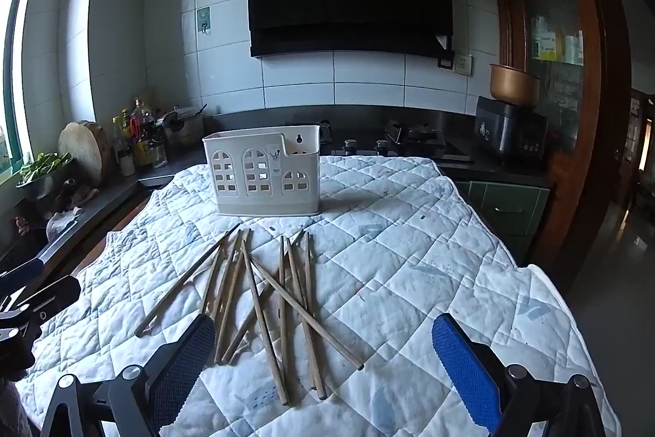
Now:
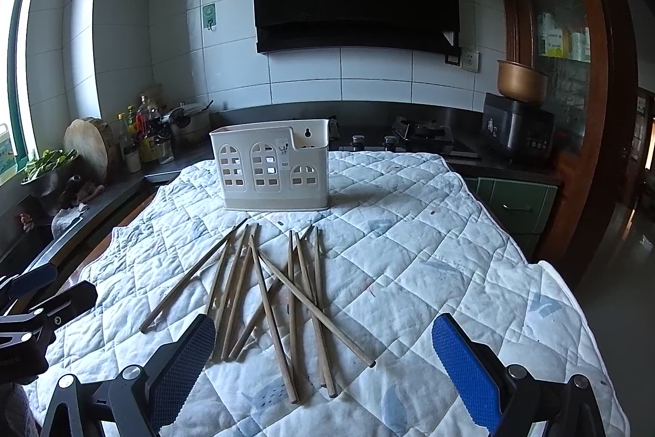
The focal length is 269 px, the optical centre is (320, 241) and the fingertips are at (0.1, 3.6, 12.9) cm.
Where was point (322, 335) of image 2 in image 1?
[312, 338]
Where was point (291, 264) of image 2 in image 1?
[282, 269]
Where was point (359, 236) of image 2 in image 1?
[350, 241]
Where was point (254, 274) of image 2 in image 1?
[246, 279]
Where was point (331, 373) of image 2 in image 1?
[321, 376]
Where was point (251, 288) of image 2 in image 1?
[243, 293]
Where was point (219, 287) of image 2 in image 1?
[212, 292]
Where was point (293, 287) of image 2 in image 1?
[284, 292]
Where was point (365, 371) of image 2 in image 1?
[354, 374]
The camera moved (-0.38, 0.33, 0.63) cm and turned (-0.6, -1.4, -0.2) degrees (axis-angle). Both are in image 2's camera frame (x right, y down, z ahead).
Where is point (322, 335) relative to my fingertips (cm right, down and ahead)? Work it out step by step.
In image 1: (312, 338)
Lens distortion: small
Without the rotation = (312, 338) rotated by (0.6, 1.4, 0.2) degrees = (318, 335)
Parallax in x = 318 - 322 = -4 px, too small to triangulate
Estimated depth ≈ 23.5 cm
Right of the camera ≈ 0.1 cm
Down from the camera ≈ 8.5 cm
From the fingertips = (right, down, depth) - fingertips = (0.1, 8.5, 23.5) - (0.1, 3.6, 12.9) = (0.0, 4.9, 10.6) cm
Between the fingers? no
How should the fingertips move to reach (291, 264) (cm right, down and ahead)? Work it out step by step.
In image 1: (282, 269)
Lens distortion: small
Without the rotation = (282, 269) rotated by (0.6, 1.4, 0.2) degrees = (289, 266)
Parallax in x = 289 - 291 = -2 px, too small to triangulate
Estimated depth ≈ 31.7 cm
Right of the camera = (x - centre x) · depth / focal length = (291 - 320) · 31.7 / 269 = -3.4 cm
Down from the camera = (y - centre y) · depth / focal length = (264 - 241) · 31.7 / 269 = 2.7 cm
From the fingertips = (right, down, depth) - fingertips = (-3.4, 2.7, 31.7) - (0.1, 3.6, 12.9) = (-3.5, -0.9, 18.8) cm
Between the fingers? no
